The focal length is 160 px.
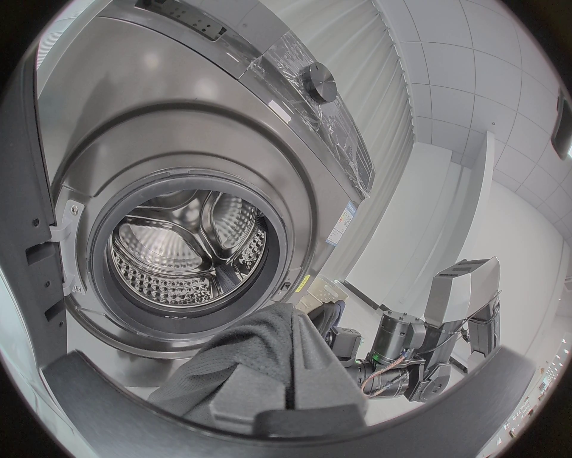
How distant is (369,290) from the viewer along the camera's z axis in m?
2.034

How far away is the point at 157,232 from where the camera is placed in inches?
14.66

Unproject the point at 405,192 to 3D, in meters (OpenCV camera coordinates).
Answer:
(1.898, -0.575, 2.037)

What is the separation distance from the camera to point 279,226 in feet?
0.807

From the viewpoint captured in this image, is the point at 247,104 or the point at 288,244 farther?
the point at 288,244

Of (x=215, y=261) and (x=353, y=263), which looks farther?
(x=353, y=263)

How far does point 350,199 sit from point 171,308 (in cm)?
46.1

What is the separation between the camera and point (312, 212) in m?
0.278

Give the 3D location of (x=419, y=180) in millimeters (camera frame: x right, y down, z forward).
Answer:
(2147, -767, 1929)

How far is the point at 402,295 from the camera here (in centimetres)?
178.9

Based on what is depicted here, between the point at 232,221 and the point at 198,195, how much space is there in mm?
153

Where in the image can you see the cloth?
(239, 352)

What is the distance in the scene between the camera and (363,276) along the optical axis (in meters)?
2.134

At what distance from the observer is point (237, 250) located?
0.578 metres

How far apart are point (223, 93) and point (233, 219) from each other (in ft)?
1.415

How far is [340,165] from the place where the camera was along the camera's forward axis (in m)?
0.257

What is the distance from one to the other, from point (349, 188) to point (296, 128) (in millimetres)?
186

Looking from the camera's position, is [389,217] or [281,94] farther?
[389,217]
